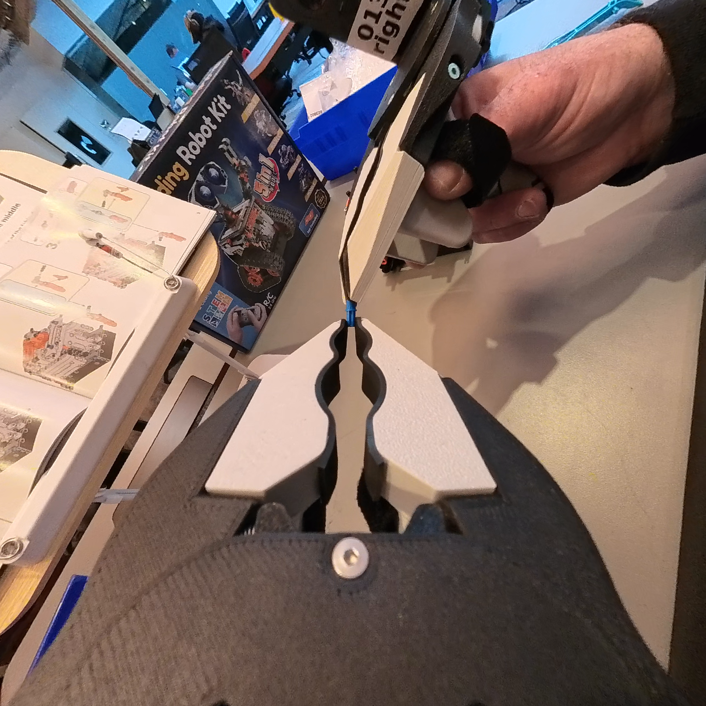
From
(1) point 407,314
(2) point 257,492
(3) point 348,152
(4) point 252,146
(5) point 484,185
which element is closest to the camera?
(2) point 257,492

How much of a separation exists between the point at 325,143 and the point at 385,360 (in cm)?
52.9

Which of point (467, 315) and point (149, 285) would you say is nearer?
point (149, 285)

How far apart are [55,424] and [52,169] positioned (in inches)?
9.14

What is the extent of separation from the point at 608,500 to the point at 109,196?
433mm

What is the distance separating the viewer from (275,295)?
48.1cm

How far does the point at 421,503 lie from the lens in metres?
0.064

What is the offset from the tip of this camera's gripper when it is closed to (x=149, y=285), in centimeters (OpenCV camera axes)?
(-16.5, -3.9, 8.8)

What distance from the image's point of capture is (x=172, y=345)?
24.4cm

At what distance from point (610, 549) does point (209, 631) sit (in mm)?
212

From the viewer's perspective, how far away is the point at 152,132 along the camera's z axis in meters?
3.516

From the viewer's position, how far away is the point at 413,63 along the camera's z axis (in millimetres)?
141

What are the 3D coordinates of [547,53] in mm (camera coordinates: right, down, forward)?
(95, -145, 144)

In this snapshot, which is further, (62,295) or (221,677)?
(62,295)

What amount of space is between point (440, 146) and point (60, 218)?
307 millimetres

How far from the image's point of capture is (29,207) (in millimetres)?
247

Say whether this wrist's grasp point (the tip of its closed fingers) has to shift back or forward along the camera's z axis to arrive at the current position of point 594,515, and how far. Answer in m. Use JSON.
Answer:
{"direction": "forward", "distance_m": 0.019}

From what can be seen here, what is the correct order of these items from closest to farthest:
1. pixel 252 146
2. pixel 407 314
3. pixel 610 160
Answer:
pixel 610 160 → pixel 407 314 → pixel 252 146

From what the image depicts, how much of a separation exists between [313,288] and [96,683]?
1.404ft

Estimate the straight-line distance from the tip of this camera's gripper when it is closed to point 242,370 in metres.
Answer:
0.246

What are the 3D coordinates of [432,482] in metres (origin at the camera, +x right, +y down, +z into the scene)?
(0.017, 0.028, 0.065)

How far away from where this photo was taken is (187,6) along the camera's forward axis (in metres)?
4.387

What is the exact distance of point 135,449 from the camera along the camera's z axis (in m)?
0.540

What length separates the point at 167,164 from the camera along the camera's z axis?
0.339 m

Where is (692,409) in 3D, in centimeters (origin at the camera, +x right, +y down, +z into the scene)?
(19.2, 3.2, 16.7)

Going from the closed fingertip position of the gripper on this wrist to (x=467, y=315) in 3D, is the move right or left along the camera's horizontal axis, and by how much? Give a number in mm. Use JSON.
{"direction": "right", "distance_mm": 106}

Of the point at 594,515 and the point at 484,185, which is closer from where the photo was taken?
the point at 484,185
